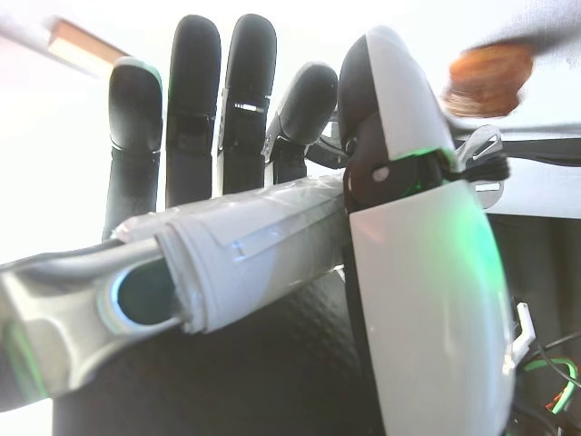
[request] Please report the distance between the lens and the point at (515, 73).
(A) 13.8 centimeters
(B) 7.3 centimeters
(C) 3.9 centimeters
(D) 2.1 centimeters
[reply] A
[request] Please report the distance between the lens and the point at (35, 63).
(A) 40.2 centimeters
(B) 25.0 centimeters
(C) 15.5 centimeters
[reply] B
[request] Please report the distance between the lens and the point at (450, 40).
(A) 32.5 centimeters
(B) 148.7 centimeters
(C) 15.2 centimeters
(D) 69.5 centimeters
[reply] C
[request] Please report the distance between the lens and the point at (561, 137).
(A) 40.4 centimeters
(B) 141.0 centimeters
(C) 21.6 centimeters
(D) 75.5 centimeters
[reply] C
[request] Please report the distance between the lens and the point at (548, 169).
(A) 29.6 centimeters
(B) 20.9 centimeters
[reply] A
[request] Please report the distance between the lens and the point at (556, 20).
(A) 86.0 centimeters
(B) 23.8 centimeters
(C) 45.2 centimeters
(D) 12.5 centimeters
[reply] D
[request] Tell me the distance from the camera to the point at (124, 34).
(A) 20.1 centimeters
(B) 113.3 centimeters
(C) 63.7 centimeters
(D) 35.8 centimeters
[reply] A
